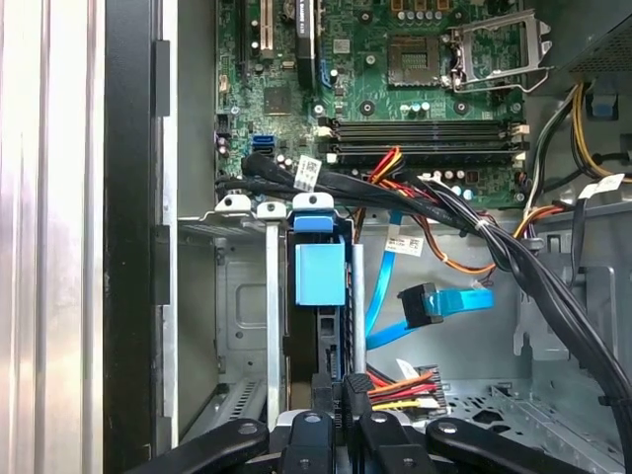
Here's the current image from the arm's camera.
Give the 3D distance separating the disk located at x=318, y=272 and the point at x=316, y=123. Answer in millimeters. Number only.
180

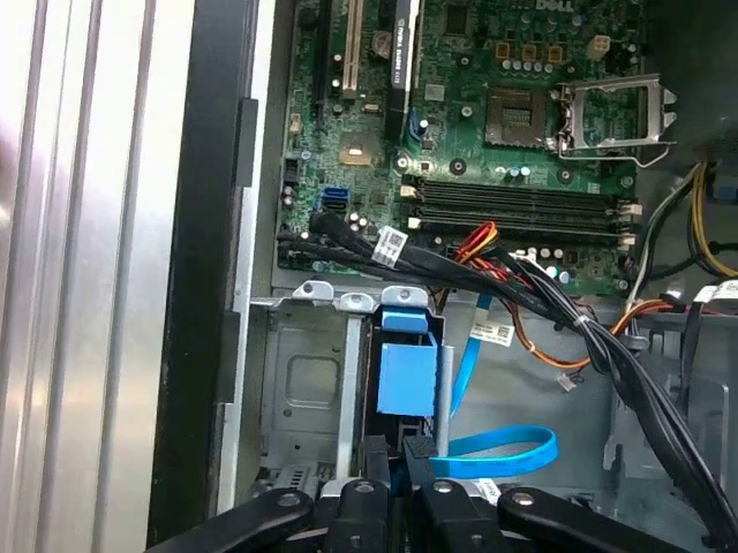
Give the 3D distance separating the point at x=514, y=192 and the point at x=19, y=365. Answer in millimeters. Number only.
375

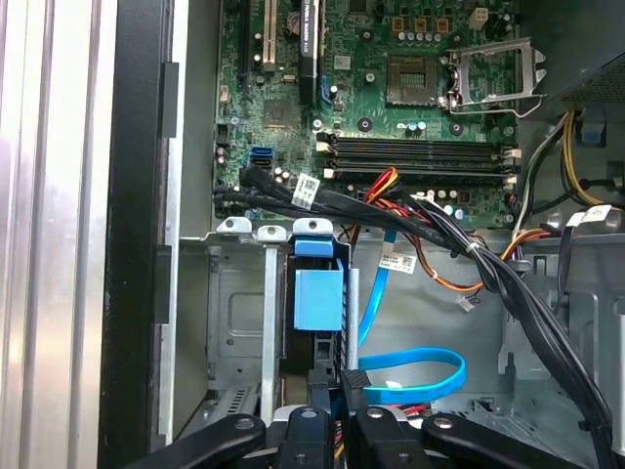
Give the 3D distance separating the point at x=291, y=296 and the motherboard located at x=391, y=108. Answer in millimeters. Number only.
209

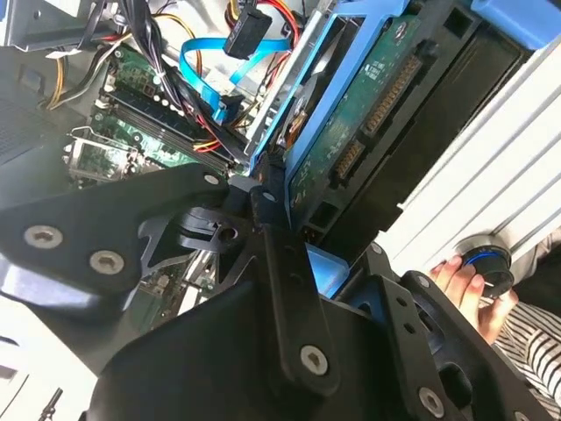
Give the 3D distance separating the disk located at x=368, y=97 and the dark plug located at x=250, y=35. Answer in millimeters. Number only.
90

